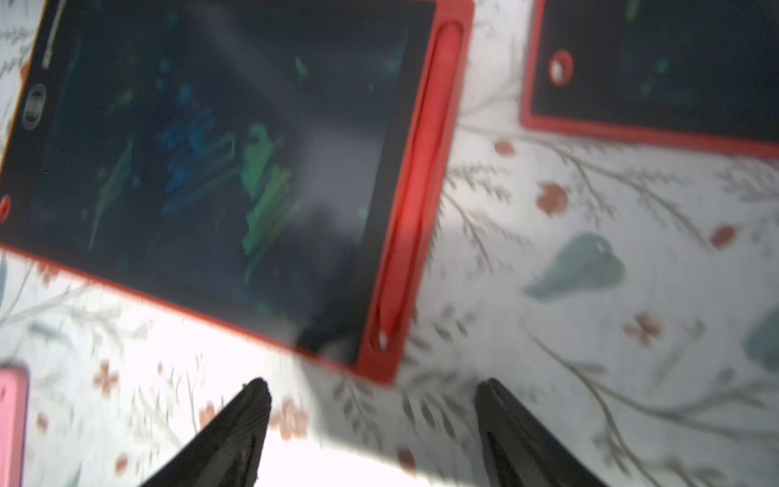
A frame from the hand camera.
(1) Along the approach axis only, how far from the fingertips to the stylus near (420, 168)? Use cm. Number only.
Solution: 4.0
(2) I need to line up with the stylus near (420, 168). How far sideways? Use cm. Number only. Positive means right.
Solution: 1.5
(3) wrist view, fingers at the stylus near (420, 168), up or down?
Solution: up
